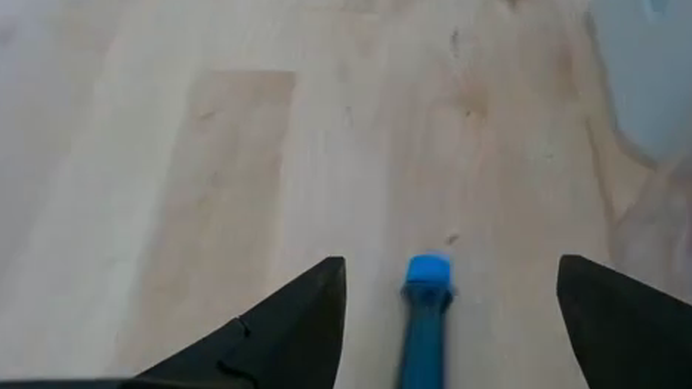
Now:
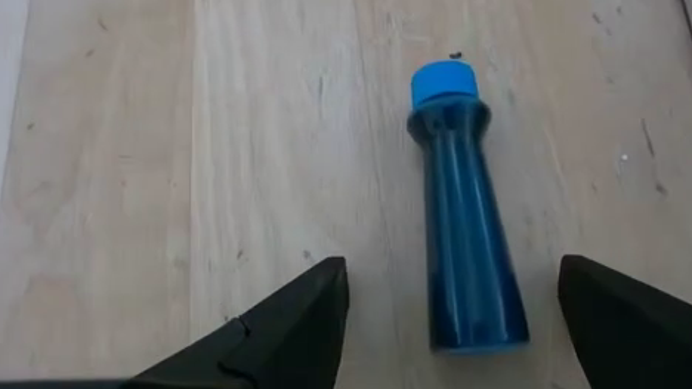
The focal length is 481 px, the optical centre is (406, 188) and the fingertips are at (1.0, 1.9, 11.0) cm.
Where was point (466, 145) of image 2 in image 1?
[434, 317]
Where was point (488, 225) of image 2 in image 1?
[436, 375]
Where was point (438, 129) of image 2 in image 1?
[418, 302]
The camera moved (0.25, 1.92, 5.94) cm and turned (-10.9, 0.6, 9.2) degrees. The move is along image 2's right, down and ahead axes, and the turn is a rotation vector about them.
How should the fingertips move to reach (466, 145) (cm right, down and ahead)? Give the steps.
In image 1: (434, 317)
Lens distortion: small
With the camera's turn undone = (434, 317) rotated by (10.9, -0.6, -9.2) degrees = (441, 217)
Disparity in y = 217 − 145 = 72 px
Pixels from centre = 217 − 188 = 29 px
Depth = (focal length × move down − pixels from centre × move ahead) / disparity = (481 × 1.92 − 29 × 5.94) / 72 = (923.52 − 172.26) / 72 = 751.26 / 72 = 10.4 cm
Right of the camera = (x − centre x) × depth / focal length = (466 − 406) × 10.4 / 481 = 1.3 cm
Down from the camera = (y − centre y) × depth / focal length = (145 − 188) × 10.4 / 481 = -0.9 cm
From the fingertips = (right, down, depth) − fingertips = (1.3, -0.9, 10.4) − (1.0, 1.9, 11.0) = (0.3, -2.8, -0.6) cm
If I closed now, would that point be between the fingertips? no
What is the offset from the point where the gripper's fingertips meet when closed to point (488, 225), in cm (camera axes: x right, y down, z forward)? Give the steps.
In image 1: (436, 375)
Lens distortion: small
With the camera's turn undone = (436, 375) rotated by (10.9, -0.6, -9.2) degrees = (450, 270)
Disparity in y = 270 − 225 = 45 px
Pixels from centre = 270 − 188 = 82 px
Depth = (focal length × move down − pixels from centre × move ahead) / disparity = (481 × 1.92 − 82 × 5.94) / 45 = (923.52 − 487.08) / 45 = 436.44 / 45 = 9.7 cm
Right of the camera = (x − centre x) × depth / focal length = (488 − 406) × 9.7 / 481 = 1.7 cm
Down from the camera = (y − centre y) × depth / focal length = (225 − 188) × 9.7 / 481 = 0.7 cm
From the fingertips = (right, down, depth) − fingertips = (1.7, 0.7, 9.7) − (1.0, 1.9, 11.0) = (0.7, -1.2, -1.3) cm
If I closed now, would that point be between the fingertips? maybe
